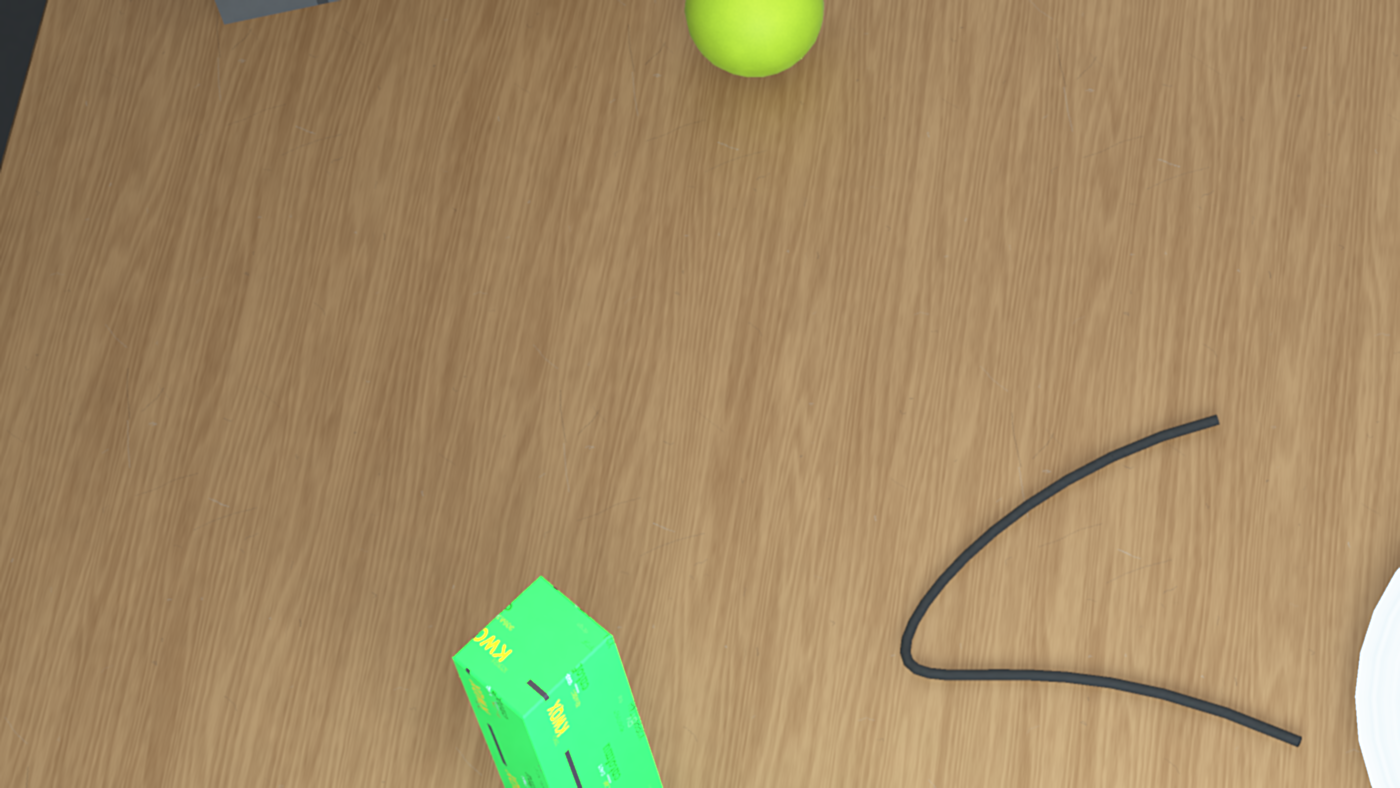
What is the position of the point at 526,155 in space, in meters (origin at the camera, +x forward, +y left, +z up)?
(1.871, 0.080, 0.110)

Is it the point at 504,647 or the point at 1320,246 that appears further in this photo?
the point at 1320,246

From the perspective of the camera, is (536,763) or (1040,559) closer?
(536,763)

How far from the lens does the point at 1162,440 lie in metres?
1.741

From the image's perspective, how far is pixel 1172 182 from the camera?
1813mm

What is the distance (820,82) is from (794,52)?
0.029m

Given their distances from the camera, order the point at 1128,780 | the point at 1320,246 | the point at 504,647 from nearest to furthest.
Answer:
the point at 504,647 < the point at 1128,780 < the point at 1320,246

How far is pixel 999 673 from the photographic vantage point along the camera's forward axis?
1690 millimetres

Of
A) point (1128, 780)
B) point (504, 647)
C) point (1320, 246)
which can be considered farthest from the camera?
point (1320, 246)

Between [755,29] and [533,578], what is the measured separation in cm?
27.5

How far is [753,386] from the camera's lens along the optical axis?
1787mm

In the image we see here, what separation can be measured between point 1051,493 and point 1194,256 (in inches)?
5.38

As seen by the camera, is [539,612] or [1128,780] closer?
[539,612]

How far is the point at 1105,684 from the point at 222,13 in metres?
0.556

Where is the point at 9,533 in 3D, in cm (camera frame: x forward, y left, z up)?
(180.1, 30.8, -6.2)

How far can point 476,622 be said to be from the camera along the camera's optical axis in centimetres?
174.4

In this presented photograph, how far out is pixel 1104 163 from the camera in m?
1.823

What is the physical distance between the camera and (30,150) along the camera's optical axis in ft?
6.274

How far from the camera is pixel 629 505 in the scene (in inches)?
69.44

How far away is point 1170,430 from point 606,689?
328 millimetres

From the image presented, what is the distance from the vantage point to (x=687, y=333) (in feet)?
5.927

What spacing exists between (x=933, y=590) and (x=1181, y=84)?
283mm

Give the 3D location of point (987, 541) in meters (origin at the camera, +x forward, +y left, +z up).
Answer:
(1.726, -0.123, -0.063)
